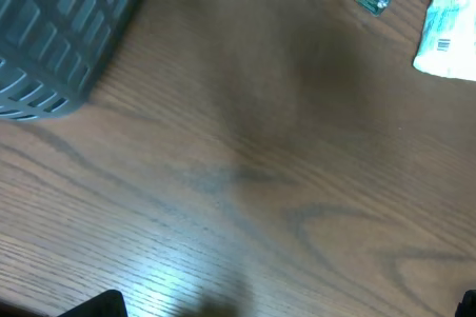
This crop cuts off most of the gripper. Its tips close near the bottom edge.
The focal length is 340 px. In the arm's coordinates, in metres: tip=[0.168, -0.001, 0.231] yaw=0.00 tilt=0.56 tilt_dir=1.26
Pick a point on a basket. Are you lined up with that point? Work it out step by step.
Basket: at (32, 46)
Spot straight below the gripper: (240, 241)
Gap right in the picture ≈ -0.126 m
Gap up in the picture ≈ 0.120 m
Picture right, in the arm's axes = (cos(yaw), sin(yaw)) = (cos(0.00), sin(0.00)) = (1.000, 0.000)
Picture up, in the arm's axes = (-sin(yaw), cos(yaw)) = (0.000, 1.000)
Move = gap right × picture right + gap up × picture up = -0.126 × (1.000, 0.000) + 0.120 × (0.000, 1.000) = (-0.126, 0.120) m
Target = tip + move = (0.168, -0.001) + (-0.126, 0.120) = (0.042, 0.119) m
Distance to move = √((-0.126)² + 0.120²) = 0.174 m
Lined up (within 0.02 m)? 0.174 ≥ 0.02, so no
